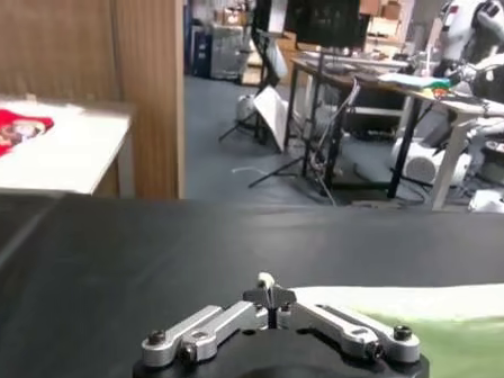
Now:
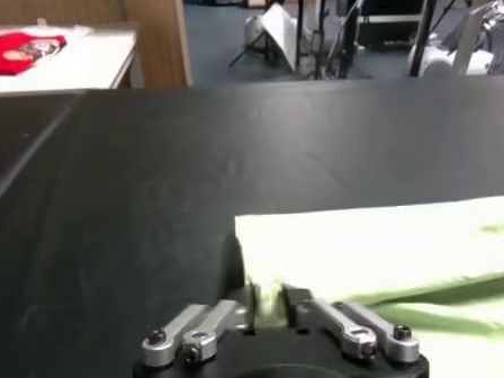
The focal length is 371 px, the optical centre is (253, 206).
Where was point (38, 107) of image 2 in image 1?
[2, 213]
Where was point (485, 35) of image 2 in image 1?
[467, 142]
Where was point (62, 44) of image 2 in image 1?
[48, 126]
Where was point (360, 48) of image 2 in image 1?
[346, 135]
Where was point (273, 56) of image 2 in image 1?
[263, 135]
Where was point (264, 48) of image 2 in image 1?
[255, 126]
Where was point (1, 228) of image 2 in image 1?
out of view
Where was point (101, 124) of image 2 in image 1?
[74, 248]
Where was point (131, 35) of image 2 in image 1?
[125, 119]
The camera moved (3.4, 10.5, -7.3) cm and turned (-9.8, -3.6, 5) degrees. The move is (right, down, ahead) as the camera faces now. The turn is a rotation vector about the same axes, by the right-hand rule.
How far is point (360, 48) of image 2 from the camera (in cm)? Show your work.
In image 1: (346, 135)
Lens distortion: small
With the camera's turn undone = (346, 135) rotated by (9.8, 3.6, -5) degrees = (367, 55)
Shift in x = 367 - 360 = 7 px, too small to triangulate
Depth ~ 368.7 cm
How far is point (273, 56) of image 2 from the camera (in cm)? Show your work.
In image 1: (263, 135)
Lens distortion: small
With the camera's turn undone = (263, 135) rotated by (9.8, 3.6, -5) degrees = (278, 64)
Shift in y = 64 - 56 = 8 px, too small to triangulate
Depth ~ 342.1 cm
